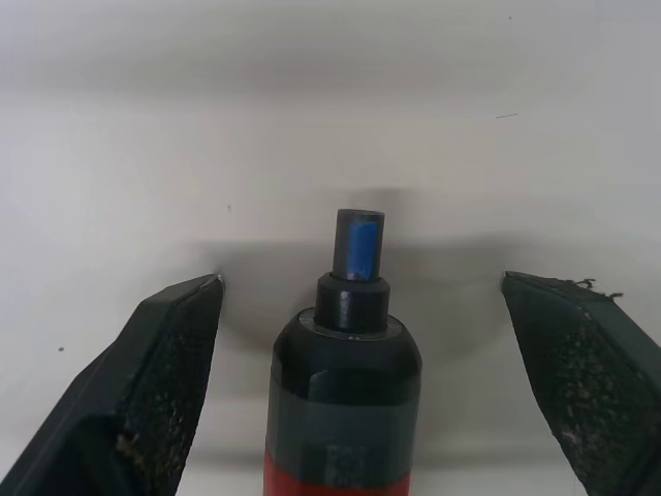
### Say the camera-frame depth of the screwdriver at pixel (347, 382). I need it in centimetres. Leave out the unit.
7.9

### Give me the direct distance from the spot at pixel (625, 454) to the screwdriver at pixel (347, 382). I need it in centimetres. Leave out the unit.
4.6

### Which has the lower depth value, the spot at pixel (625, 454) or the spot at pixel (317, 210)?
spot at pixel (625, 454)

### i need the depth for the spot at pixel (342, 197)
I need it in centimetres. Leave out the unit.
10.0

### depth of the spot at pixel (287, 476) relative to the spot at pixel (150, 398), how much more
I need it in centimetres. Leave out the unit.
2.1

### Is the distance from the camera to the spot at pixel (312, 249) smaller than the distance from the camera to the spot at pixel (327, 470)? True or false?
False

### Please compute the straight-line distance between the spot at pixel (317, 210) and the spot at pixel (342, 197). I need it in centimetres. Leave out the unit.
0.7

